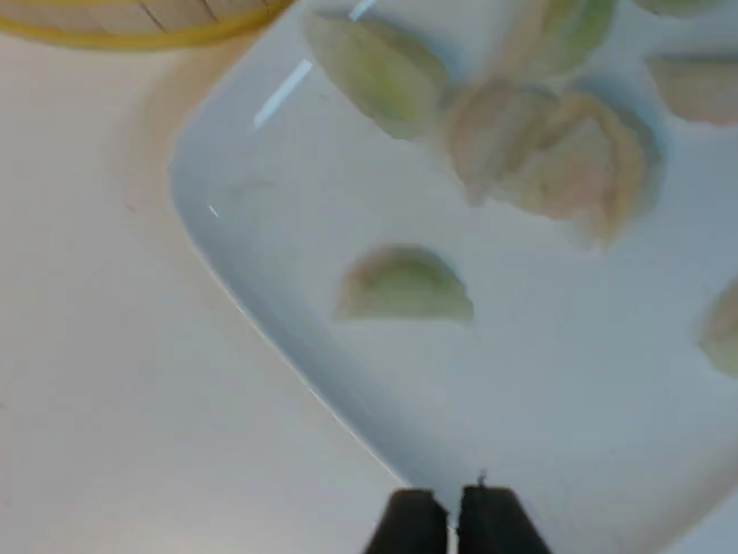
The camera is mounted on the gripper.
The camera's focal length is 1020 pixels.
Tell me how far into the scene the spot at (696, 331) sits, measured from the camera. Measure in mm.
Approximately 360 mm.

What's the range from the camera to the spot at (168, 1) (mm)?
It's 325 mm away.

What's the distance to the spot at (358, 481) from the camera position (mm)?
I'd estimate 364 mm.

